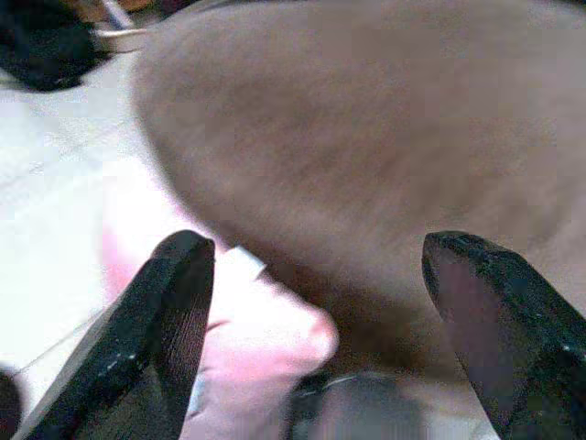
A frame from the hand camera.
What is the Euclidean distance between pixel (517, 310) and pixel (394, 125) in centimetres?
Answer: Looks like 22.5 centimeters.
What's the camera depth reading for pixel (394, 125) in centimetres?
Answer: It's about 27.1 centimeters away.
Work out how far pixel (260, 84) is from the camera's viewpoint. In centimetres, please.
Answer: Around 33.0 centimeters.
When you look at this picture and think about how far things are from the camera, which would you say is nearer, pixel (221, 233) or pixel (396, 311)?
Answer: The nearer one is pixel (396, 311).
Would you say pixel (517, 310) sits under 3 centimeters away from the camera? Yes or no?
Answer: No.
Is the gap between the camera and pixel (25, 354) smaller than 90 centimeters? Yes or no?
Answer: Yes.
